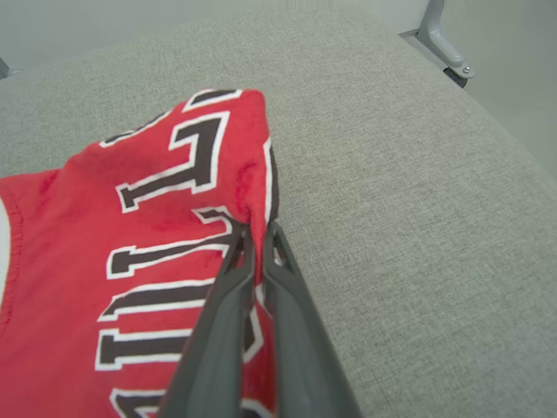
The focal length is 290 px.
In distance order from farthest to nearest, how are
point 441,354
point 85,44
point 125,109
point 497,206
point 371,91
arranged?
point 85,44 → point 371,91 → point 125,109 → point 497,206 → point 441,354

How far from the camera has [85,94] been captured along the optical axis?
0.220 m

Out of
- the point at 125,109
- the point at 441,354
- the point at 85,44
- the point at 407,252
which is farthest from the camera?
the point at 85,44

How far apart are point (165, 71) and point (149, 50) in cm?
4.5

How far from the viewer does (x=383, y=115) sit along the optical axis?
0.713ft

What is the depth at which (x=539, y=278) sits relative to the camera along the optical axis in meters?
0.168

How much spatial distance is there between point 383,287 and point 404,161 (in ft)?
0.287

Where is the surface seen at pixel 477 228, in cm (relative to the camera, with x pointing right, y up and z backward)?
(11.6, -1.1, -17.8)

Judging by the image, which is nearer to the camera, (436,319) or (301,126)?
(436,319)

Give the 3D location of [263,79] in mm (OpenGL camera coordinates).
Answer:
(-12, 106, -233)

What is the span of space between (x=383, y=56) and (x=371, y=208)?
15.9 cm

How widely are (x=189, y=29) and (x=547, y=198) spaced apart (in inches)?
12.79

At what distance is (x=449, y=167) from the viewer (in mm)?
197

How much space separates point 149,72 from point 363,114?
0.181 m

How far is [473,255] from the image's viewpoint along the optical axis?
0.558 feet

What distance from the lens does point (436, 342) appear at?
14.7 cm

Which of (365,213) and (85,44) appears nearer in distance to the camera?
(365,213)

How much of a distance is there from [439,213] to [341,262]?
6.9 centimetres

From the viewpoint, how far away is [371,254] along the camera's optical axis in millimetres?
164

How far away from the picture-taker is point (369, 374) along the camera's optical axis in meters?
0.138

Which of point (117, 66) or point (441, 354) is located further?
point (117, 66)

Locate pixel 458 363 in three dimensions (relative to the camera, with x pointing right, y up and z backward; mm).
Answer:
(86, -74, -144)

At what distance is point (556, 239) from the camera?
0.180 metres
